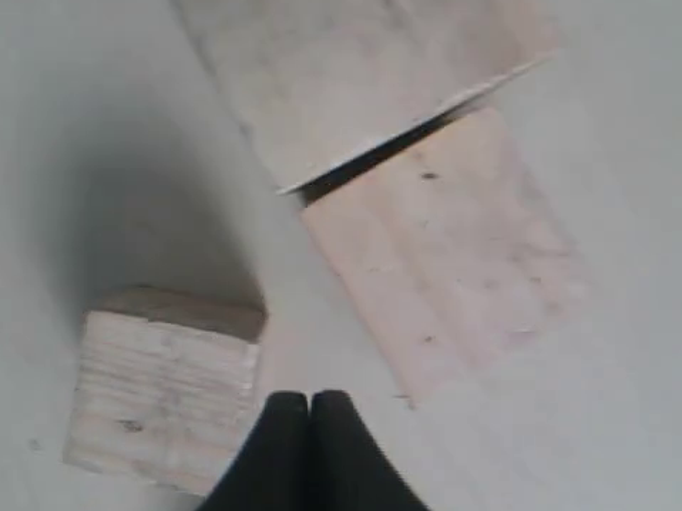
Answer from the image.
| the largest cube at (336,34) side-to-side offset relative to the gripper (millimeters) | 9 right |
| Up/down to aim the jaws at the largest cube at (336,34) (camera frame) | up |
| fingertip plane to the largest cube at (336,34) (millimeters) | 73 |
